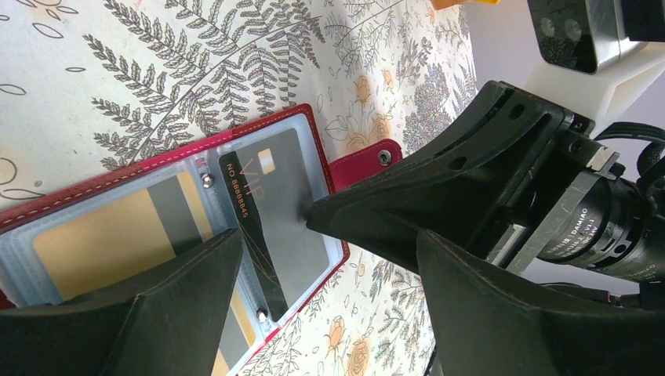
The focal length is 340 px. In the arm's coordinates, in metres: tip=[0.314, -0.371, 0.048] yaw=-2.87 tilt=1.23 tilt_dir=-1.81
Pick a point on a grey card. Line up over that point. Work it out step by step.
Grey card: pixel (286, 196)
Where the gripper would land: (278, 232)
Error right in the image ≈ 0.006 m
Error up in the image ≈ 0.018 m
Image right, in the arm's axes = (cos(yaw), sin(yaw)) = (cos(-2.87), sin(-2.87)) = (-0.963, -0.268)
Image up, in the arm's axes = (-sin(yaw), cos(yaw)) = (0.268, -0.963)
Move = error right * image right + error up * image up = 0.006 * (-0.963, -0.268) + 0.018 * (0.268, -0.963) = (-0.001, -0.019) m
New position = tip + move = (0.314, -0.371) + (-0.001, -0.019) = (0.313, -0.390) m
Length of the move = sqrt((-0.001)^2 + (-0.019)^2) = 0.019 m
Lined up already (within 0.02 m)? 0.019 < 0.02, so yes
